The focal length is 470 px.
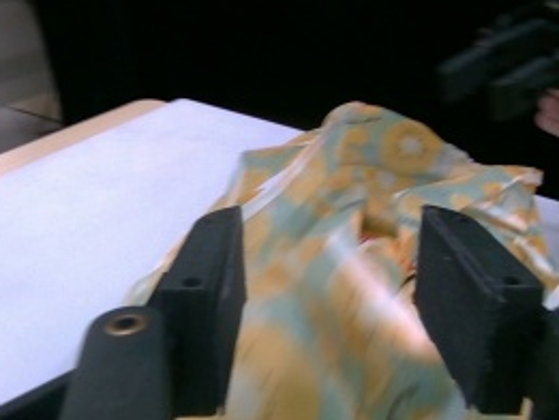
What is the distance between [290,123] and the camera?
1496 millimetres

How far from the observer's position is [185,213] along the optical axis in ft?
1.397

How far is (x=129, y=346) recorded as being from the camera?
62 mm

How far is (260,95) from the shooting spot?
1.496 m

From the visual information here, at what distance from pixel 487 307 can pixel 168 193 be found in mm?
406

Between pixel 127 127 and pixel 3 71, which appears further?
pixel 3 71

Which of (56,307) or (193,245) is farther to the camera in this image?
(56,307)

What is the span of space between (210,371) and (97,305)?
0.278m

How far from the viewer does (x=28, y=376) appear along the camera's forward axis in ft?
0.898

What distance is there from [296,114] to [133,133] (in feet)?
3.202

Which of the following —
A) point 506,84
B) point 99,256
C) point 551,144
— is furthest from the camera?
point 551,144

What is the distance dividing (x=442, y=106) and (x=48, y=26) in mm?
1099

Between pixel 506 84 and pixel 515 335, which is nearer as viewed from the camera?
pixel 515 335

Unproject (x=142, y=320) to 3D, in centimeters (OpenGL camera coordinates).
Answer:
(-2.0, -1.6, -6.7)

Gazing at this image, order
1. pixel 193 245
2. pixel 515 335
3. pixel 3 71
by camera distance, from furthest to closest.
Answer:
pixel 3 71 > pixel 193 245 > pixel 515 335

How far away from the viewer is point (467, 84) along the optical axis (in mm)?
310

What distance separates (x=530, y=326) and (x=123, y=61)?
1.561m

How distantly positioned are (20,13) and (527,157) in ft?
5.540

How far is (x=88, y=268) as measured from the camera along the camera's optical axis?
1.157 ft

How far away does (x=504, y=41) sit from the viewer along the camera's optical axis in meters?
0.310

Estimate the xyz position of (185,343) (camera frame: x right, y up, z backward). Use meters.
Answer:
(-0.015, -0.021, -0.073)

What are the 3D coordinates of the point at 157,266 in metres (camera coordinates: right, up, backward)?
(-0.094, -0.044, -0.358)

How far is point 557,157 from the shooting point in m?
1.198
